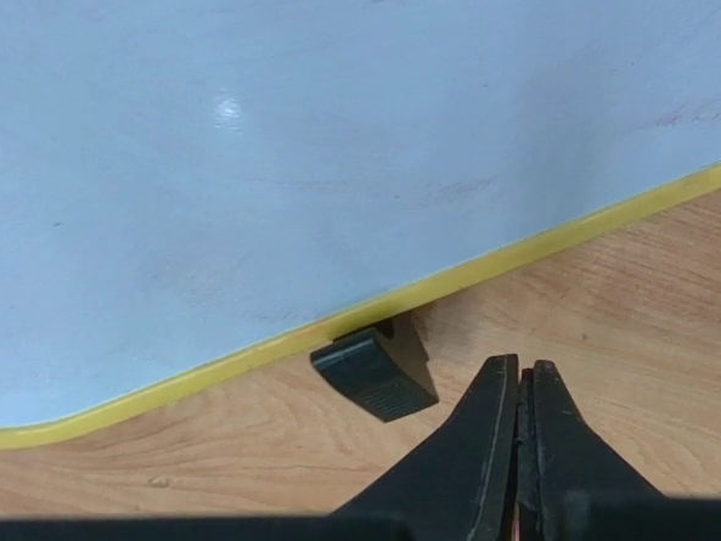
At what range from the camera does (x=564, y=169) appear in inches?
6.20

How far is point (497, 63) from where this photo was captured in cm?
15.2

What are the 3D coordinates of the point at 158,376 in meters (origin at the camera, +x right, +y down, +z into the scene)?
(-0.044, 0.024, 0.190)

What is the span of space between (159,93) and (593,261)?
0.097 m

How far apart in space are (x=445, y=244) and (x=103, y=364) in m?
0.083

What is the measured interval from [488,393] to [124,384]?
10.2cm

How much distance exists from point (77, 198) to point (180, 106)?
0.102 ft

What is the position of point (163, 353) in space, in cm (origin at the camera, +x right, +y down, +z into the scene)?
(-4.3, 1.9, 18.8)

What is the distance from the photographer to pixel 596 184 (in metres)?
0.158

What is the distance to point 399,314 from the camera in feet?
0.581

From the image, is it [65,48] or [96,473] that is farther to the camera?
[96,473]

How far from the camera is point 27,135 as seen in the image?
0.175 metres

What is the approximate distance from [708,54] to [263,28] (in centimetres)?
8.7

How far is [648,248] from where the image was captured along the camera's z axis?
0.167m

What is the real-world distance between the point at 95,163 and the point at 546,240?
94 millimetres

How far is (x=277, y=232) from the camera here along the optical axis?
0.567ft

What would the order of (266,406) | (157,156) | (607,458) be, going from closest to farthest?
(607,458) < (157,156) < (266,406)

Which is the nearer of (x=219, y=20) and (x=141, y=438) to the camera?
(x=219, y=20)

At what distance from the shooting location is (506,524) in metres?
0.088

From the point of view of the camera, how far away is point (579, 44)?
0.148 meters

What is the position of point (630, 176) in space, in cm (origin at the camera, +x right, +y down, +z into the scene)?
(5.6, -2.0, 15.6)

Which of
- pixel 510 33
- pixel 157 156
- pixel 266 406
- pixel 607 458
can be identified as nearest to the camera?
pixel 607 458

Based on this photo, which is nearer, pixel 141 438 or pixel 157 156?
pixel 157 156
